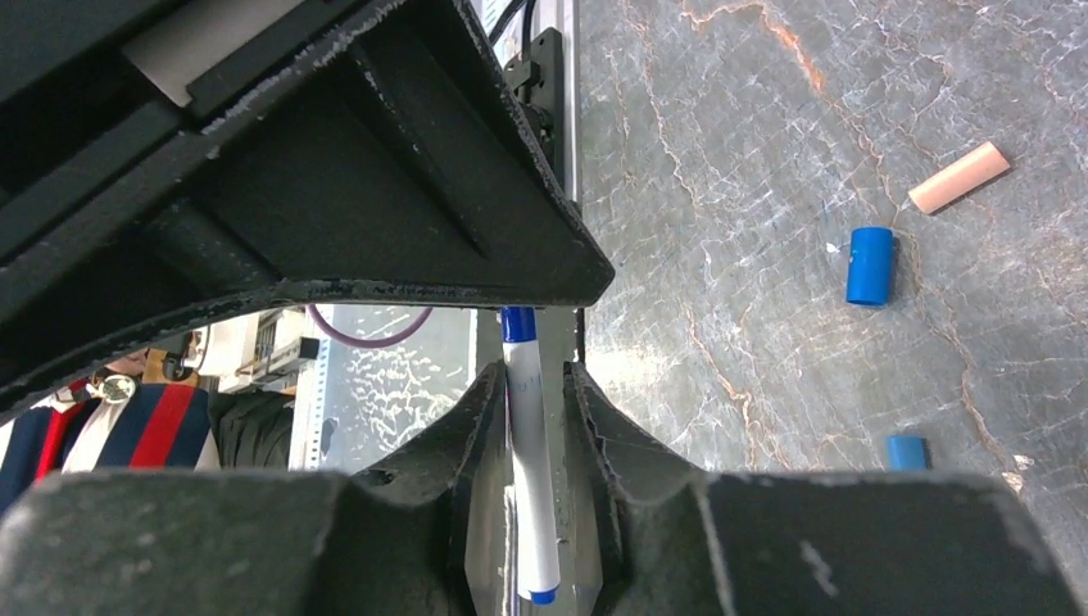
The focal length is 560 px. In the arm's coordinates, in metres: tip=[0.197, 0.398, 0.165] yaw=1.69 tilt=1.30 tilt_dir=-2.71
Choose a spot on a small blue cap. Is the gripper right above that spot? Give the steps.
Small blue cap: at (870, 238)
Going straight down, the gripper lands at: (795, 410)
Gap right in the image ≈ 0.046 m
Gap up in the image ≈ 0.065 m
Image right, in the arm's axes = (cos(yaw), sin(yaw)) = (cos(1.69), sin(1.69)) = (-0.119, 0.993)
Image up, in the arm's axes = (-sin(yaw), cos(yaw)) = (-0.993, -0.119)
Move = gap right × image right + gap up × image up = 0.046 × (-0.119, 0.993) + 0.065 × (-0.993, -0.119) = (-0.070, 0.038) m
Target = tip + move = (0.197, 0.398) + (-0.070, 0.038) = (0.127, 0.436) m
Length of the move = √((-0.070)² + 0.038²) = 0.080 m
Lined up (within 0.02 m)? 0.080 ≥ 0.02, so no
